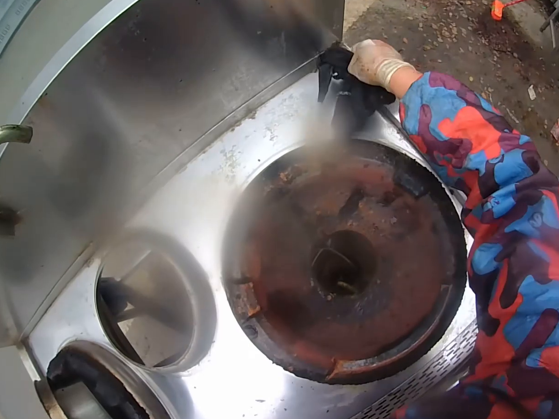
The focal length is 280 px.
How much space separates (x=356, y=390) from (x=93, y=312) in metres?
0.599

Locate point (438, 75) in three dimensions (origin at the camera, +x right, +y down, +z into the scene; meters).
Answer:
(0.194, -0.166, 0.276)

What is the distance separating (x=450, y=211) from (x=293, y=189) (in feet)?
0.819

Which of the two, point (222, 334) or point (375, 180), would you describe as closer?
point (375, 180)

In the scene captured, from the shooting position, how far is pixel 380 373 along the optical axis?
351mm

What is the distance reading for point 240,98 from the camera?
472mm

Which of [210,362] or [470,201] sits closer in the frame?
[470,201]

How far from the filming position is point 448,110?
0.867 ft

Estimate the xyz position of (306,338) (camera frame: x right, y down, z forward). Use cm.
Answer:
(4.1, 21.5, 43.0)

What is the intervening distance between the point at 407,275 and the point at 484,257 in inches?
10.43

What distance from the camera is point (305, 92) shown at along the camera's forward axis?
0.528 metres

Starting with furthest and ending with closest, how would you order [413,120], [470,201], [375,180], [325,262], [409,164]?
1. [325,262]
2. [375,180]
3. [409,164]
4. [413,120]
5. [470,201]

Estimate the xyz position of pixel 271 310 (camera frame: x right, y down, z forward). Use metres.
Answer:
(-0.015, 0.169, 0.449)

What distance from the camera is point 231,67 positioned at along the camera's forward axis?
1.334 feet

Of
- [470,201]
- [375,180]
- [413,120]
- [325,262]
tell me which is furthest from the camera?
[325,262]

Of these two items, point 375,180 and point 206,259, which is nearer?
point 375,180

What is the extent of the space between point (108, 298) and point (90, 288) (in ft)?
0.163

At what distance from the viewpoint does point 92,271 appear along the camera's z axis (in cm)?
54.8

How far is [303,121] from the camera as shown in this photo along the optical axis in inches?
20.70

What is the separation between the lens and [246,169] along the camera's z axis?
1.710 ft

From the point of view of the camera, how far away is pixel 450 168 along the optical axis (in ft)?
0.903

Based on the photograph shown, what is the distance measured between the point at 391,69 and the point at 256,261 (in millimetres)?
349

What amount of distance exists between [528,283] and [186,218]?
0.530 metres
